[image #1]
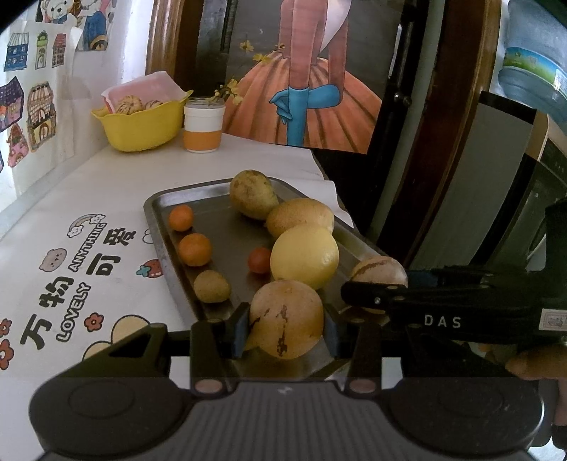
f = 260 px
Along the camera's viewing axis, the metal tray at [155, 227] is 25 centimetres out.
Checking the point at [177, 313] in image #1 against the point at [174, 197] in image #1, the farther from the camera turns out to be the point at [174, 197] in image #1.
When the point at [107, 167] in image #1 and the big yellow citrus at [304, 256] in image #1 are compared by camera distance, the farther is the point at [107, 167] in image #1.
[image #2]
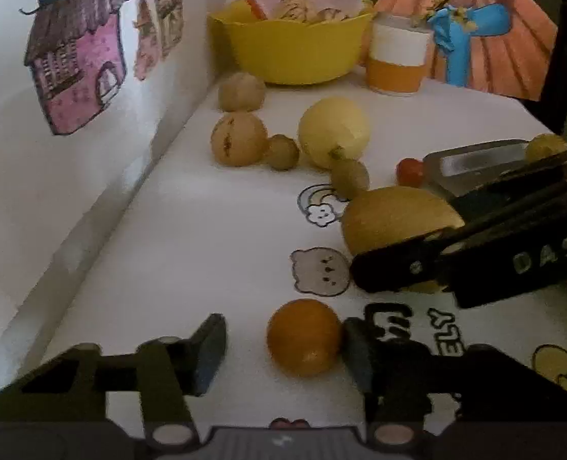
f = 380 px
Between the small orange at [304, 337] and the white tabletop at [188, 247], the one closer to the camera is the small orange.
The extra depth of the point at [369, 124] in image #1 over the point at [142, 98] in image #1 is 53 centimetres.
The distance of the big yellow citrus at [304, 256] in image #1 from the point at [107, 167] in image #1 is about 41 centimetres.
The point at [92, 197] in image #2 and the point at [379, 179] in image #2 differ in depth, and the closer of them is the point at [92, 197] in image #2.
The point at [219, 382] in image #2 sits 15 centimetres from the camera.
